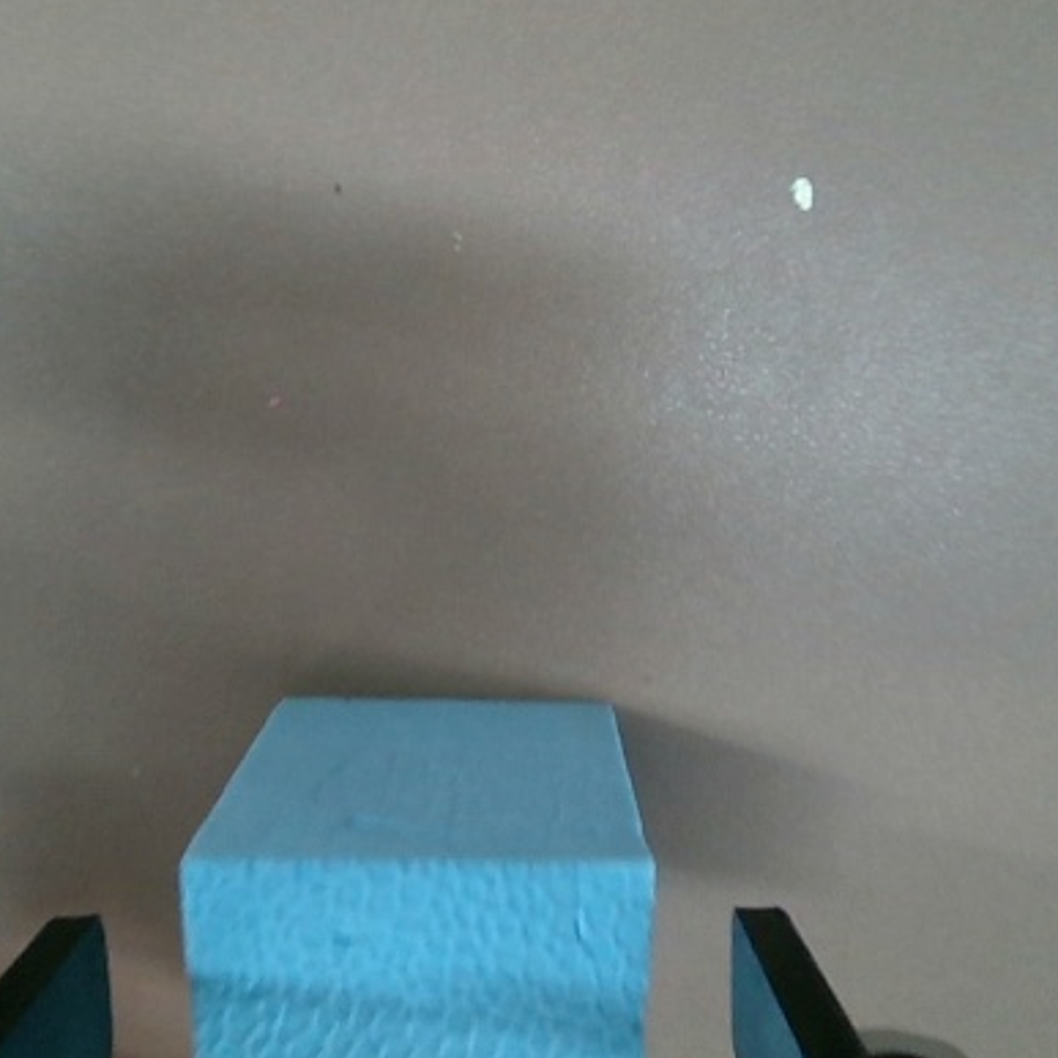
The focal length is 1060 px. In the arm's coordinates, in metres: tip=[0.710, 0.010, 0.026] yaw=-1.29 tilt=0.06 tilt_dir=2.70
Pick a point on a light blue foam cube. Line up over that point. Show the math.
Light blue foam cube: pixel (419, 876)
Going straight down, the gripper lands at: (421, 930)
Error right in the image ≈ 0.003 m
Error up in the image ≈ 0.025 m
Image right, in the arm's axes = (cos(yaw), sin(yaw)) = (cos(-1.29), sin(-1.29)) = (0.277, -0.961)
Image up, in the arm's axes = (-sin(yaw), cos(yaw)) = (0.961, 0.277)
Move = error right × image right + error up × image up = 0.003 × (0.277, -0.961) + 0.025 × (0.961, 0.277) = (0.025, 0.004) m
Goal = tip + move = (0.710, 0.010) + (0.025, 0.004) = (0.735, 0.014) m
Distance to move = √(0.025² + 0.004²) = 0.025 m
Already lined up (within 0.02 m)? 0.025 ≥ 0.02, so no
